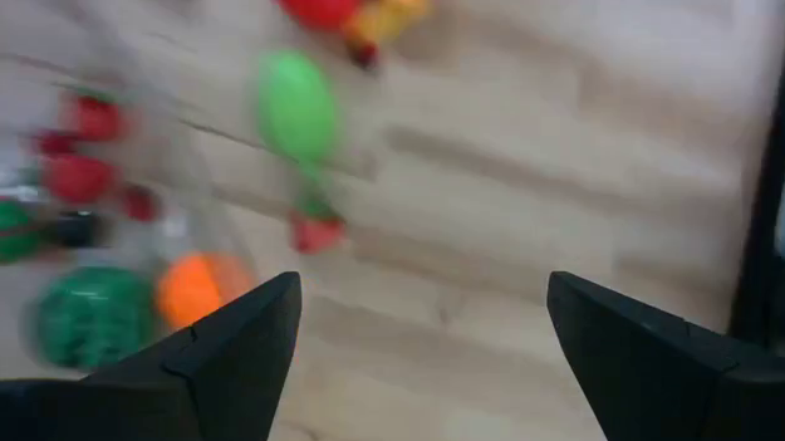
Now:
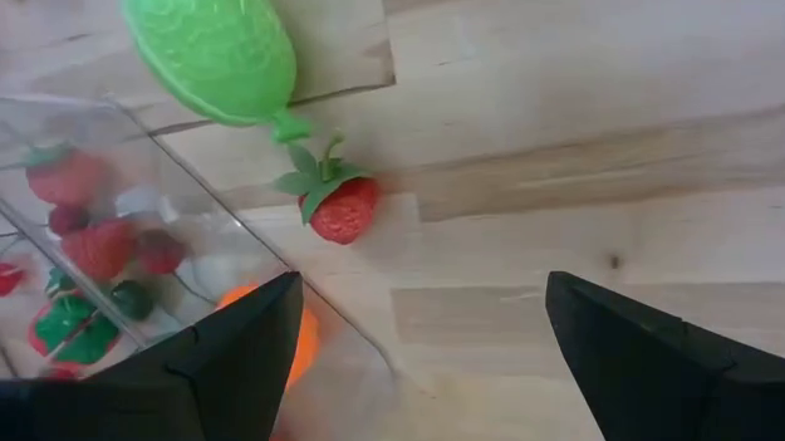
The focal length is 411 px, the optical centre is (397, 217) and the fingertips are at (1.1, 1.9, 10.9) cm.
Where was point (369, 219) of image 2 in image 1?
[324, 244]
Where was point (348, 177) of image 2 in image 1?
[329, 215]
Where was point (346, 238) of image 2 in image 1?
[303, 249]
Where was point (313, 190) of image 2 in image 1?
[301, 213]
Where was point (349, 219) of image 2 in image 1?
[313, 239]
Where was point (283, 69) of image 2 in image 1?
[331, 141]
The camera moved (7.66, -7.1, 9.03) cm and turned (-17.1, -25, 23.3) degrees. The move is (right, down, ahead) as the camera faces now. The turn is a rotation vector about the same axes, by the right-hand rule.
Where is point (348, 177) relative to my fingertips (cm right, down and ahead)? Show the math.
In image 1: (329, 215)
Lens distortion: small
Without the rotation = (329, 215) rotated by (17.1, 25, -23.3) degrees = (487, 80)
Parallax in x = 487 - 348 = 139 px
Pixels from centre = 487 - 397 = 90 px
Depth = (focal length * move right - pixels from centre * move ahead) / parallax = (411 * 7.66 - 90 * 9.03) / 139 = (3148.26 - 812.7) / 139 = 2335.56 / 139 = 16.8 cm
Right of the camera = (x - centre x) * depth / focal length = (348 - 397) * 16.8 / 411 = -2.0 cm
Down from the camera = (y - centre y) * depth / focal length = (177 - 217) * 16.8 / 411 = -1.6 cm
Offset = (right, down, depth) - fingertips = (-2.0, -1.6, 16.8) - (1.1, 1.9, 10.9) = (-3.1, -3.5, 5.9) cm
Between the fingers? no
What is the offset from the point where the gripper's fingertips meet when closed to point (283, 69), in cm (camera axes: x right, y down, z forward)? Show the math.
In image 1: (331, 141)
Lens distortion: small
Without the rotation = (331, 141) rotated by (17.1, 25, -23.3) degrees = (457, 2)
Parallax in x = 457 - 283 = 174 px
Pixels from centre = 457 - 397 = 60 px
Depth = (focal length * move right - pixels from centre * move ahead) / parallax = (411 * 7.66 - 60 * 9.03) / 174 = (3148.26 - 541.8) / 174 = 2606.46 / 174 = 15.0 cm
Right of the camera = (x - centre x) * depth / focal length = (283 - 397) * 15.0 / 411 = -4.2 cm
Down from the camera = (y - centre y) * depth / focal length = (69 - 217) * 15.0 / 411 = -5.4 cm
Offset = (right, down, depth) - fingertips = (-4.2, -5.4, 15.0) - (1.1, 1.9, 10.9) = (-5.3, -7.3, 4.1) cm
Between the fingers? no
